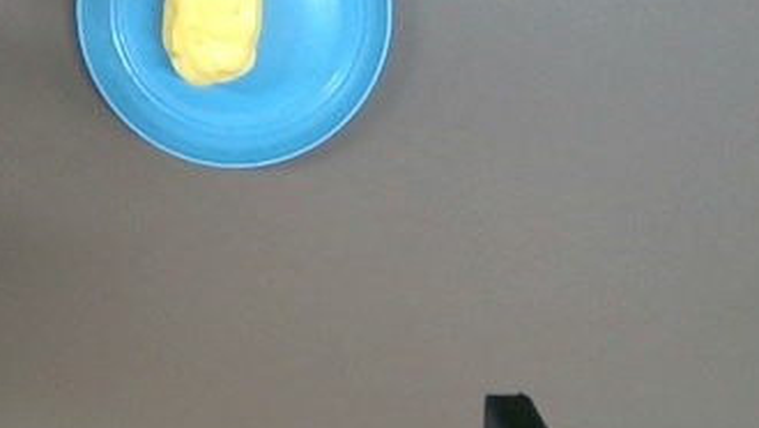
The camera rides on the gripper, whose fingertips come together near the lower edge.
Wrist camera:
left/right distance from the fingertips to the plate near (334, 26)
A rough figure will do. 49 millimeters right
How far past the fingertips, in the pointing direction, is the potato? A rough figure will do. about 366 millimeters
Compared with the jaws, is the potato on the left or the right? left
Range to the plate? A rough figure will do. about 569 millimeters
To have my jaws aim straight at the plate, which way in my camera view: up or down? up
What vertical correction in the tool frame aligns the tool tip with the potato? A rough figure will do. 62 millimeters up
